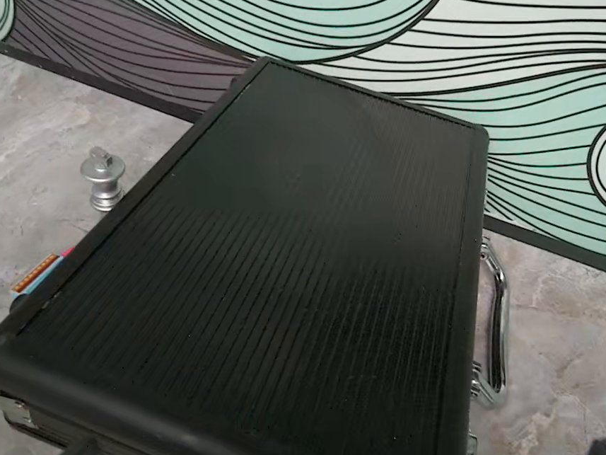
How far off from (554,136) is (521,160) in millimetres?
32

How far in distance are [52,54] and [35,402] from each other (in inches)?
15.02

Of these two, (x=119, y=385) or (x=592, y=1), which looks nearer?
(x=119, y=385)

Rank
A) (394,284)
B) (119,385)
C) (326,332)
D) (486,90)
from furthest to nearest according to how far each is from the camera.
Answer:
1. (486,90)
2. (394,284)
3. (326,332)
4. (119,385)

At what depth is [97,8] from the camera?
43.3 cm

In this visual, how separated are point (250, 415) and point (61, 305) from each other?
9.6 centimetres

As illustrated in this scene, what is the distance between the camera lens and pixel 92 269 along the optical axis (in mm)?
235

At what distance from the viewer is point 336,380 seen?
21.5 centimetres

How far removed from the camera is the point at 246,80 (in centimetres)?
37.4

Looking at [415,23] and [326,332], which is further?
[415,23]

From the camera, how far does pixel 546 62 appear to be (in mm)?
337

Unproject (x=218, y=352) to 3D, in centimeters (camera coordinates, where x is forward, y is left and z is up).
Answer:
(21.6, 3.6, -5.0)

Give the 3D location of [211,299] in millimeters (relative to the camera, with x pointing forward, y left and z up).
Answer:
(233, 42, -31)

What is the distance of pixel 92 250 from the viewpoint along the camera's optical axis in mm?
243

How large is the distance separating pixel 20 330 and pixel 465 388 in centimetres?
19.7

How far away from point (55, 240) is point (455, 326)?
0.256m

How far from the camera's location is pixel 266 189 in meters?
0.292

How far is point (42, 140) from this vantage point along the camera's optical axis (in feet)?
1.280

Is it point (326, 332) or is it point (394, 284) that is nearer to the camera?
point (326, 332)

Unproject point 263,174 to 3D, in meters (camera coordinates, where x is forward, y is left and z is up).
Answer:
(0.299, 0.023, 0.032)

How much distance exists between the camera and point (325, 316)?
23.6cm

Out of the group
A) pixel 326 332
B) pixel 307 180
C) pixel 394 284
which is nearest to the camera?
pixel 326 332

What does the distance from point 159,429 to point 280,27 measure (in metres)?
0.300
